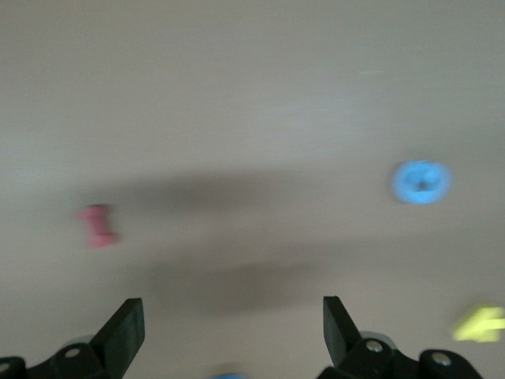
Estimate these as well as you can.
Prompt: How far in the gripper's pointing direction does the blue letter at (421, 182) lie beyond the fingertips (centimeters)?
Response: 6.5

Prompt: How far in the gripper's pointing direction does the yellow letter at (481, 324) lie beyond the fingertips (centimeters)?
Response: 6.1

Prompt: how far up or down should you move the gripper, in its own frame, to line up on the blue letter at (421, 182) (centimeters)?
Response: up 5.8

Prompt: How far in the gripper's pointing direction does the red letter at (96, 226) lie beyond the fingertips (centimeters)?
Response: 7.2

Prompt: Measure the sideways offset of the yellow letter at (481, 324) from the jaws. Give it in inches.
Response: right 7.3

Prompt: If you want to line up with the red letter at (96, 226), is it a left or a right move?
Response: left

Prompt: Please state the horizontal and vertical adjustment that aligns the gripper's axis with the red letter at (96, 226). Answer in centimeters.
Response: left 10.9; up 2.5

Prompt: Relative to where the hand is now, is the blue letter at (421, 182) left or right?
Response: right

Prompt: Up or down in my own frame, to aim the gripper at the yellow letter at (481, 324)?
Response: down

